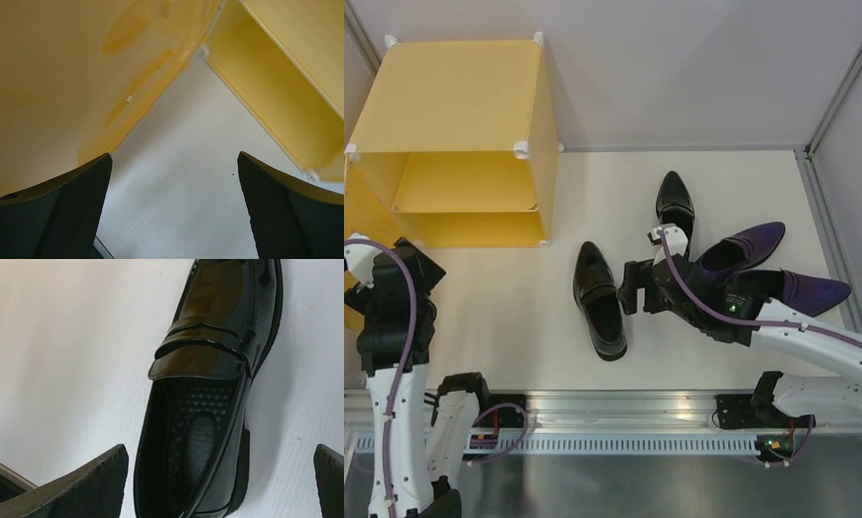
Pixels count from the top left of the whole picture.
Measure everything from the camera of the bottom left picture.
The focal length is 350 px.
Estimate the distance between the camera and the shoe at (207, 386). No need to be exact.
Answer: It's 28 cm away.
